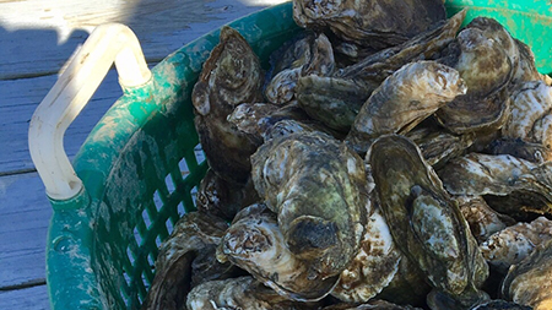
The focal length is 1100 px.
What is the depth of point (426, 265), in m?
0.628
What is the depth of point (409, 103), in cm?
64.1
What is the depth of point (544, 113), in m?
0.731
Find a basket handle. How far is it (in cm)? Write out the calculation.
Location: (77, 98)
Edge pixels: (39, 175), (124, 25)
Size in the image = sqrt((124 - 39)**2 + (175 - 25)**2) = 172 px
Real size ~ 9.2 cm
Distance = focal length * real size / size in the image = 1100 * 9.2 / 172 = 58.8 cm
